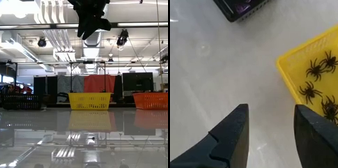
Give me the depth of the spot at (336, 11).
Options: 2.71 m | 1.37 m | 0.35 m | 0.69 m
0.35 m
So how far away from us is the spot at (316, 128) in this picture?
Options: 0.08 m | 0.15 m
0.08 m
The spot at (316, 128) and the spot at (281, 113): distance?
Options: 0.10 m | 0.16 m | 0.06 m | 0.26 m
0.26 m
